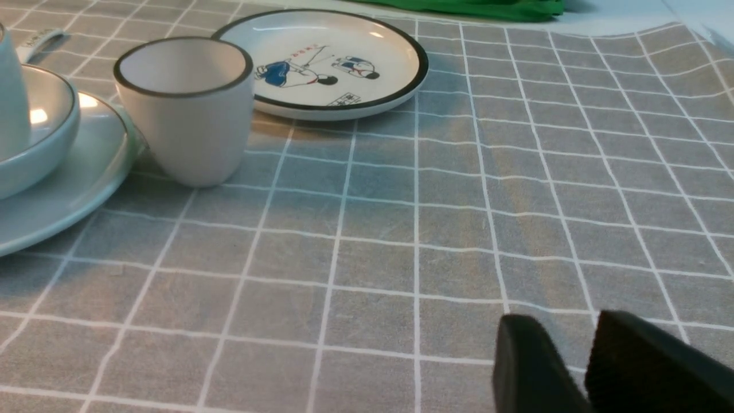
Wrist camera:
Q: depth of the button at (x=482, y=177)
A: not in the image
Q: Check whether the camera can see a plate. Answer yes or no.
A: yes
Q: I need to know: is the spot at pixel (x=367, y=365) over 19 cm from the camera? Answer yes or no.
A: yes
